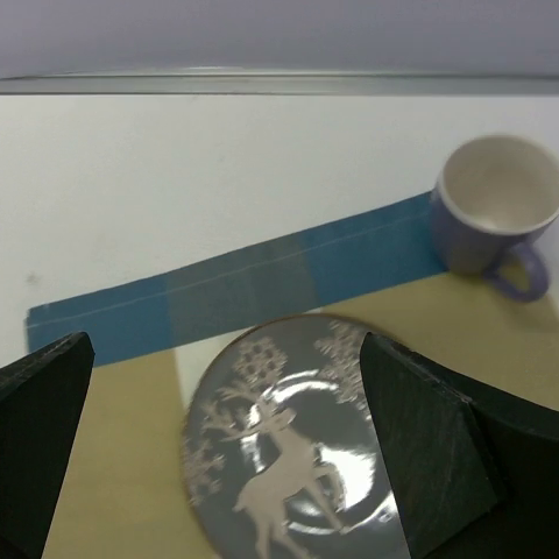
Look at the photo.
Question: The dark mug handle seen at [523, 250] should sit in the middle of the final image. Adding canvas is not allowed, only trimming: which side, right or left?
Answer: left

Question: Which half of the photo would a careless crop have to discard to lose the dark mug handle seen at [523, 250], left or right?
Answer: right

